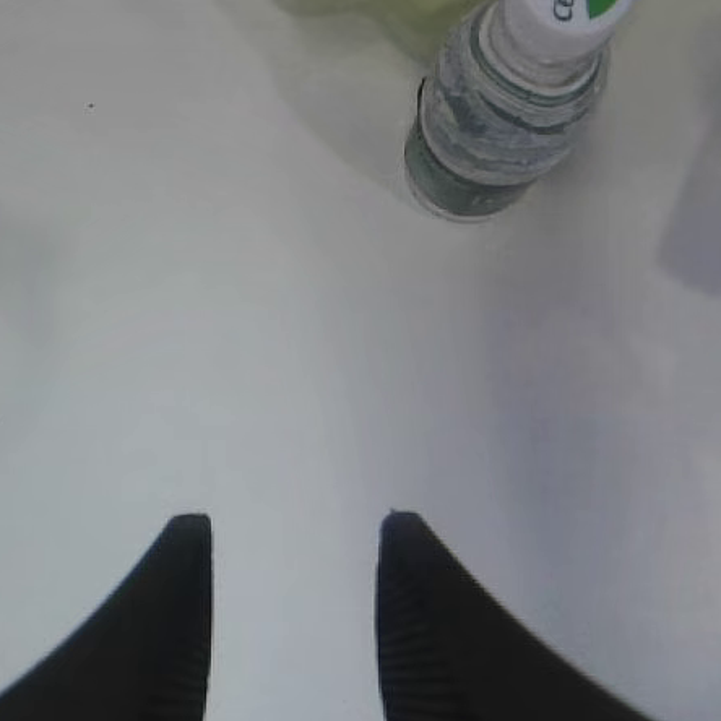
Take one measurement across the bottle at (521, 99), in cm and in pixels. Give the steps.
True span ~ 5.4 cm
Edge pixels: (440, 54), (579, 131)
Span in pixels = sqrt((579 - 440)**2 + (131 - 54)**2) = 159 px
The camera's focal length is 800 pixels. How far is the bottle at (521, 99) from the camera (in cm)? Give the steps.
Distance from the camera = focal length * true span / span in pixels = 800 * 5.4 / 159 = 27.2 cm
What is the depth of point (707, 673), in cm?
37.2
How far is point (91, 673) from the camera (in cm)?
7.7
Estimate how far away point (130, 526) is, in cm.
39.6
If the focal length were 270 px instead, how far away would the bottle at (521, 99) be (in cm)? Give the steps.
Distance from the camera = focal length * true span / span in pixels = 270 * 5.4 / 159 = 9.2 cm
